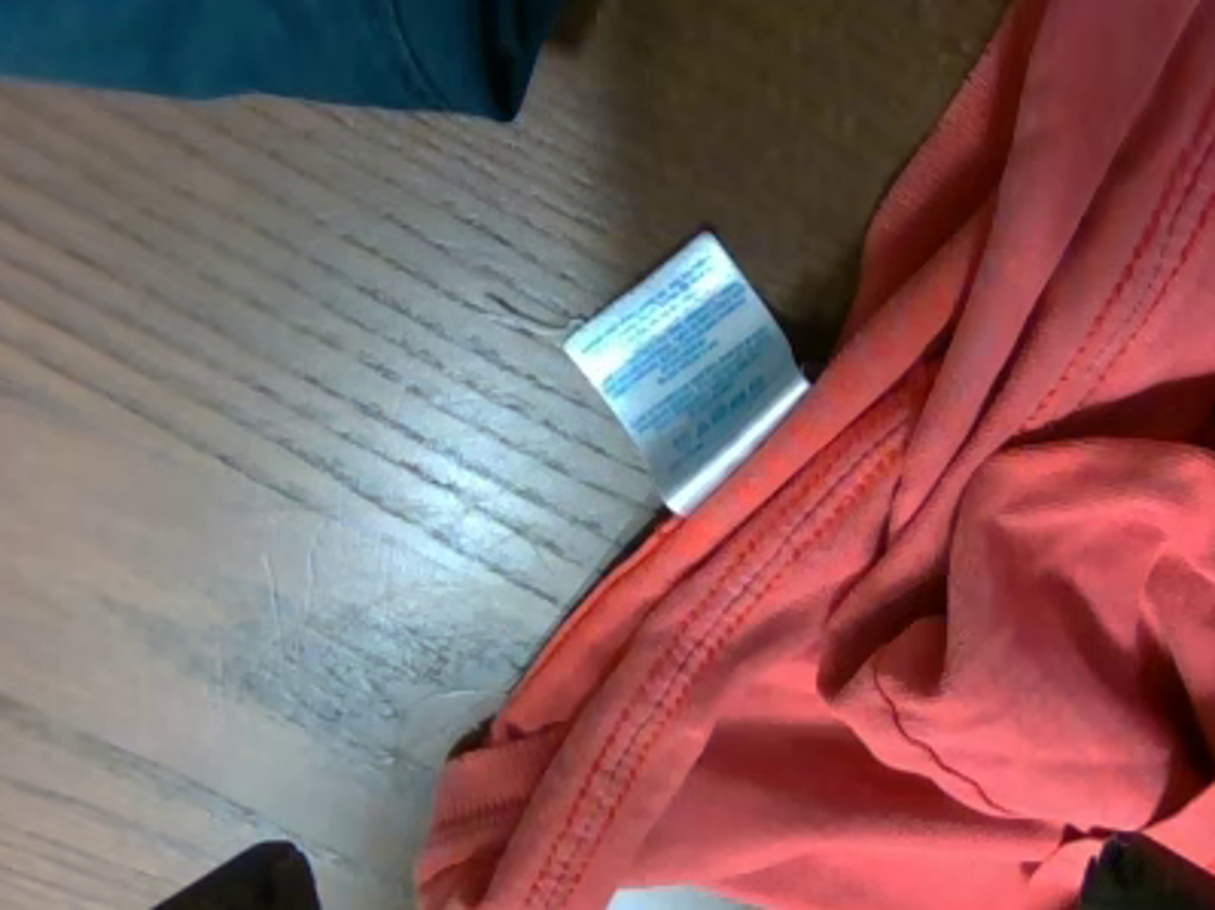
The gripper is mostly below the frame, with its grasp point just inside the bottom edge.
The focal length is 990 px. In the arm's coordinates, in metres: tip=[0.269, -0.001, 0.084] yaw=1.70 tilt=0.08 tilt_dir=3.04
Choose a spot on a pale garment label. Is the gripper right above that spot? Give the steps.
Pale garment label: pixel (683, 357)
Going straight down, the gripper lands at: (688, 567)
Error right in the image: about -0.002 m
Error up in the image: about 0.033 m
Image right, in the arm's axes = (cos(yaw), sin(yaw)) = (cos(1.70), sin(1.70)) = (-0.129, 0.992)
Image up, in the arm's axes = (-sin(yaw), cos(yaw)) = (-0.992, -0.129)
Move = error right * image right + error up * image up = -0.002 * (-0.129, 0.992) + 0.033 * (-0.992, -0.129) = (-0.032, -0.006) m
Target = tip + move = (0.269, -0.001) + (-0.032, -0.006) = (0.237, -0.007) m
Length of the move = sqrt((-0.032)^2 + (-0.006)^2) = 0.033 m
Lined up (within 0.02 m)? 0.033 >= 0.02, so no
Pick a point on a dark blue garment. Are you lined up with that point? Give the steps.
Dark blue garment: pixel (400, 50)
Going straight down, the gripper lands at: (688, 567)
Error right in the image: about -0.037 m
Error up in the image: about 0.078 m
Image right, in the arm's axes = (cos(yaw), sin(yaw)) = (cos(1.70), sin(1.70)) = (-0.129, 0.992)
Image up, in the arm's axes = (-sin(yaw), cos(yaw)) = (-0.992, -0.129)
Move = error right * image right + error up * image up = -0.037 * (-0.129, 0.992) + 0.078 * (-0.992, -0.129) = (-0.073, -0.047) m
Target = tip + move = (0.269, -0.001) + (-0.073, -0.047) = (0.196, -0.048) m
Length of the move = sqrt((-0.073)^2 + (-0.047)^2) = 0.087 m
Lined up (within 0.02 m)? 0.087 >= 0.02, so no
